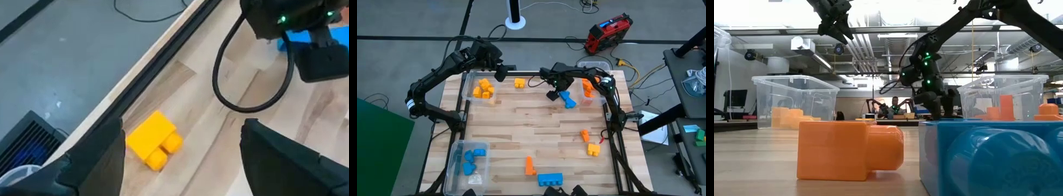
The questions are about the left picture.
(1) How much does the wrist need to advance for the fingertips to be even with the yellow block at (153, 139)? Roughly is fine.
Solution: 23 centimeters
(2) left or right of the jaws: the yellow block at (153, 139)
Solution: Left
(3) Up or down in the image to point at the yellow block at (153, 139)?
Solution: Down
